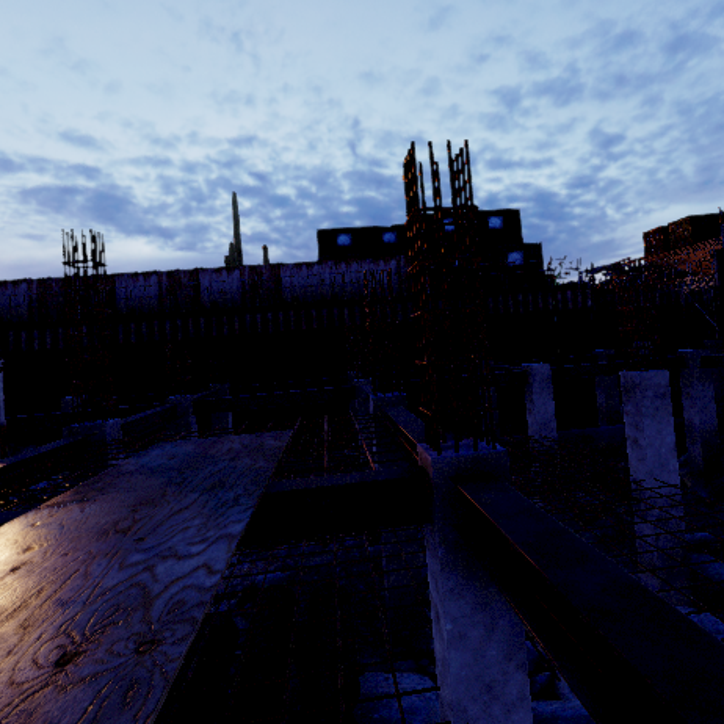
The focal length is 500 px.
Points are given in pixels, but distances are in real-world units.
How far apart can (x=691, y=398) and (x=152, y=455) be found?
49.7 feet

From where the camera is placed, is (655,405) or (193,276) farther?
(193,276)

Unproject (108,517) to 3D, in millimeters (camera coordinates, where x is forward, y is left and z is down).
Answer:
(3491, 1665, 1015)

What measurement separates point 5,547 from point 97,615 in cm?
138

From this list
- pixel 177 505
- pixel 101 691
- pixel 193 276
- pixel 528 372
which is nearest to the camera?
pixel 101 691

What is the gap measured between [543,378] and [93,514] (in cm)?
1271

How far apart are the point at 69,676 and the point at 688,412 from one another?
672 inches

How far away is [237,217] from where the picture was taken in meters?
36.6

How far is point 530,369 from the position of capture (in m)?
14.2

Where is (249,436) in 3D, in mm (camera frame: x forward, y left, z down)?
(6414, 1382, 902)

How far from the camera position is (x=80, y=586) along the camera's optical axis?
2.44 meters

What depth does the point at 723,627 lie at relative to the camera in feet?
23.9

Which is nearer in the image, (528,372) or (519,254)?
(528,372)

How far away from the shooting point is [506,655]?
392cm

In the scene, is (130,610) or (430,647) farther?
(430,647)

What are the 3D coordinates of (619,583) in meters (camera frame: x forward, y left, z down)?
(2.03, -1.04, 0.88)

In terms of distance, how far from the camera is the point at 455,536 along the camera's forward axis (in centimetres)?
387

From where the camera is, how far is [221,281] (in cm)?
2334

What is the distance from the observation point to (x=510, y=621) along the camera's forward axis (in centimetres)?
392

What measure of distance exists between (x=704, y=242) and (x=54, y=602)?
38300 mm

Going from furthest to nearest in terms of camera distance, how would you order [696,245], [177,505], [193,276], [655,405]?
1. [696,245]
2. [193,276]
3. [655,405]
4. [177,505]

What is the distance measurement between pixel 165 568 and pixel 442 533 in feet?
6.76

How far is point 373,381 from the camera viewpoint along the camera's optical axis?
9.04 m
